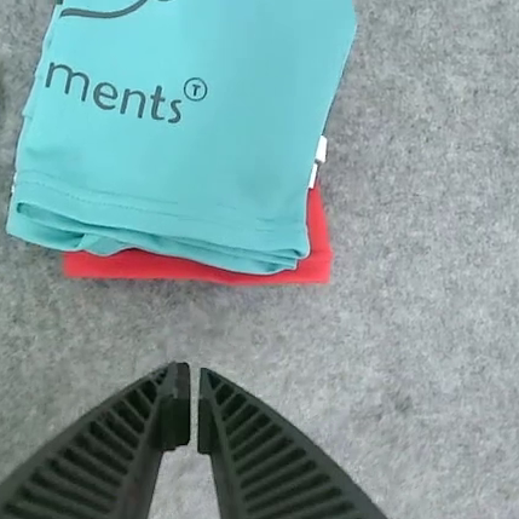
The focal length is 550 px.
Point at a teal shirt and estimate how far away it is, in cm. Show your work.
Pixel: (174, 117)
Opposite edges: (27, 104), (317, 139)
Size in pixels = sqrt((317 - 27)^2 + (139 - 104)^2) = 292 px
Real size ≈ 14.2 cm
Distance = focal length * real size / size in pixels = 550 * 14.2 / 292 = 26.7 cm
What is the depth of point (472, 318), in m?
0.365
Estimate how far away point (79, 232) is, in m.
0.253
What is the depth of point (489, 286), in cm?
36.9
